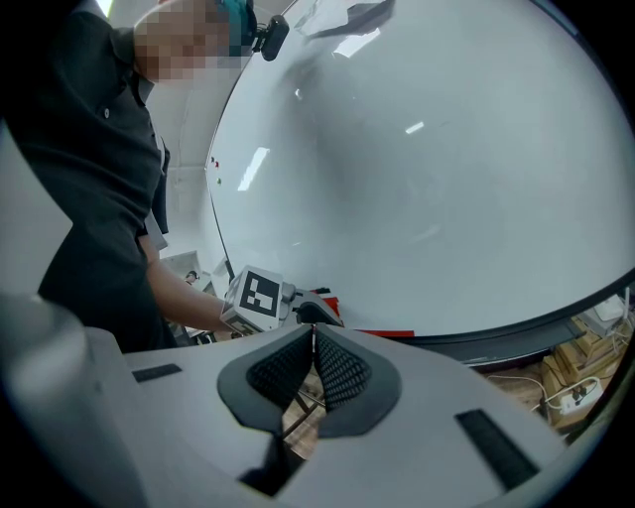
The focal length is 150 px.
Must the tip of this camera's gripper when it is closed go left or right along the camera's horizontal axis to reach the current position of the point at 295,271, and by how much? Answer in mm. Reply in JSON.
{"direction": "left", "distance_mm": 45}

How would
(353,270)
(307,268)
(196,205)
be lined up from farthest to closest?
(196,205) → (307,268) → (353,270)

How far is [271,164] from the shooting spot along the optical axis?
0.292 m

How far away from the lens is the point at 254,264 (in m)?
0.477

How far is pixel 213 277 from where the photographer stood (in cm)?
290.1

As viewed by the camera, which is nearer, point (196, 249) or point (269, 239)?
point (269, 239)

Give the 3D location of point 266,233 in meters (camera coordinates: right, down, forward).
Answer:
(-0.133, -0.048, 0.373)

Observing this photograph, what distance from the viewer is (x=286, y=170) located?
10.60 inches

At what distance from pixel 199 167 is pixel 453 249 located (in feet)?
9.544

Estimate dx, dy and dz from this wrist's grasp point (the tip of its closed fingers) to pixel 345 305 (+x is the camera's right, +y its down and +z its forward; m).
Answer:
(0.059, 0.046, 0.162)

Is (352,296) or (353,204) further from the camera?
(352,296)

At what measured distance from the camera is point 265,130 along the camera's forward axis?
0.913ft

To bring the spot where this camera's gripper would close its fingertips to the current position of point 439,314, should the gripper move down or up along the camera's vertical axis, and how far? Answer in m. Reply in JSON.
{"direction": "down", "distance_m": 0.033}

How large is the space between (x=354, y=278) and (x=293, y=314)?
0.117 metres

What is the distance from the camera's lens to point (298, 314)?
0.238 m

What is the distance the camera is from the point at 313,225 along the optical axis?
0.867 ft

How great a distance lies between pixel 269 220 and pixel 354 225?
0.223 m

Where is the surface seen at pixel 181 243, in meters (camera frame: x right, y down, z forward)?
(-2.832, -0.181, 2.462)

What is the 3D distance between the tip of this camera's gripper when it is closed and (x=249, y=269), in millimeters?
123

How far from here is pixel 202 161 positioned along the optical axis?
1729 mm

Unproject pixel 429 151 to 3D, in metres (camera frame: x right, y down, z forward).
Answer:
(0.124, -0.112, 0.125)

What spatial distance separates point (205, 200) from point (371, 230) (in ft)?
9.088

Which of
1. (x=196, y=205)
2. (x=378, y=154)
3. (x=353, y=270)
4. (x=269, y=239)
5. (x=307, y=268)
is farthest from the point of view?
(x=196, y=205)

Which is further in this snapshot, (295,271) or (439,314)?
(295,271)

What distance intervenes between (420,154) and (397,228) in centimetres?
9.3

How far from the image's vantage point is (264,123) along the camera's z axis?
0.899 feet

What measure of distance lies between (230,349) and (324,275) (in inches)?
9.04
